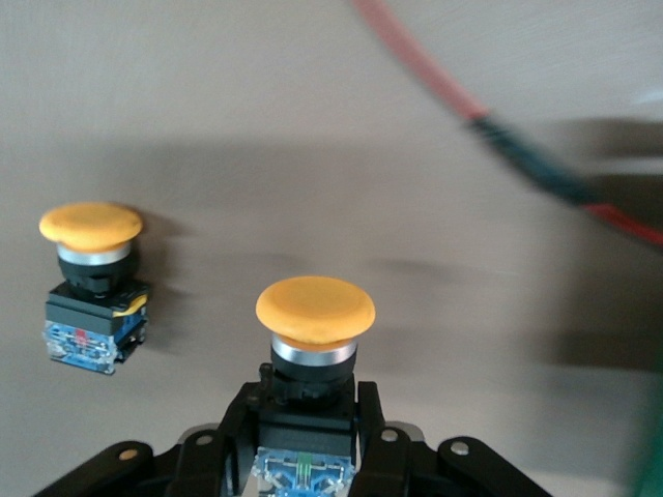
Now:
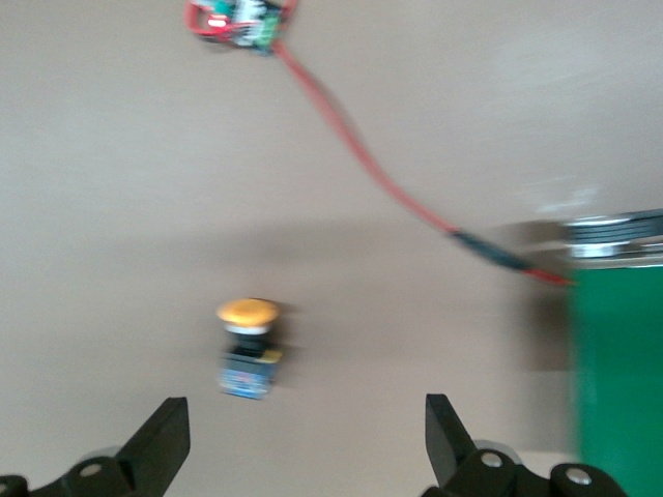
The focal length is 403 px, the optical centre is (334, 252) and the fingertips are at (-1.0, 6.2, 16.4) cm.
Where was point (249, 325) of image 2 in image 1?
[83, 248]
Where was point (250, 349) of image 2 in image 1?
[85, 290]
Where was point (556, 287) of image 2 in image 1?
[637, 243]
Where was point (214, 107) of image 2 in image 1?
out of view
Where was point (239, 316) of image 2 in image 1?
[69, 231]
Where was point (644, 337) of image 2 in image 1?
out of view
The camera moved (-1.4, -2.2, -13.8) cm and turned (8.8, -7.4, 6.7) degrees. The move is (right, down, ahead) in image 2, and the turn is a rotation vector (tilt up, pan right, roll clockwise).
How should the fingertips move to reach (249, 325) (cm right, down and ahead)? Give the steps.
Match in image 1: (83, 248)
Lens distortion: small
With the camera's turn undone = (83, 248) rotated by (-8.8, 7.4, -6.7) degrees = (152, 333)
Parallax in x = 152 - 249 = -97 px
Pixels from centre = 152 - 334 = -182 px
Depth = (focal length * move right - pixels from centre * move ahead) / parallax = (403 * (-1.4) - (-182) * (-13.8)) / (-97) = (-564.2 - 2511.6) / (-97) = -3075.8 / (-97) = 31.7 cm
Right of the camera = (x - centre x) * depth / focal length = (249 - 334) * 31.7 / 403 = -6.7 cm
Down from the camera = (y - centre y) * depth / focal length = (325 - 252) * 31.7 / 403 = 5.7 cm
From the fingertips = (right, down, depth) - fingertips = (-6.7, 5.7, 31.7) - (-1.0, 6.2, 16.4) = (-5.7, -0.5, 15.3) cm
Would the fingertips close on that exact spot? no
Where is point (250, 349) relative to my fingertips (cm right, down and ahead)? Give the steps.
Match in image 1: (85, 290)
Lens distortion: small
With the camera's turn undone = (85, 290) rotated by (-8.8, 7.4, -6.7) degrees = (155, 374)
Parallax in x = 155 - 250 = -95 px
Pixels from centre = 155 - 334 = -179 px
Depth = (focal length * move right - pixels from centre * move ahead) / parallax = (403 * (-1.4) - (-179) * (-13.8)) / (-95) = (-564.2 - 2470.2) / (-95) = -3034.4 / (-95) = 31.9 cm
Right of the camera = (x - centre x) * depth / focal length = (250 - 334) * 31.9 / 403 = -6.6 cm
Down from the camera = (y - centre y) * depth / focal length = (349 - 252) * 31.9 / 403 = 7.7 cm
From the fingertips = (right, down, depth) - fingertips = (-6.6, 7.7, 31.9) - (-1.0, 6.2, 16.4) = (-5.6, 1.5, 15.5) cm
Would the fingertips close on that exact spot? no
